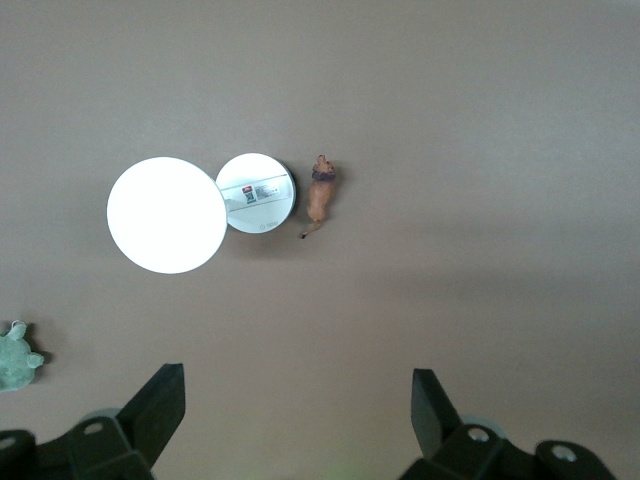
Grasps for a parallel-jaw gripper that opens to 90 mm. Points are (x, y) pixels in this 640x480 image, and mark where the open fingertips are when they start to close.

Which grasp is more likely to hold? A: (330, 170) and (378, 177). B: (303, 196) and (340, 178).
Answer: B

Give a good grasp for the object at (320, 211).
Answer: [[303, 185], [339, 193]]

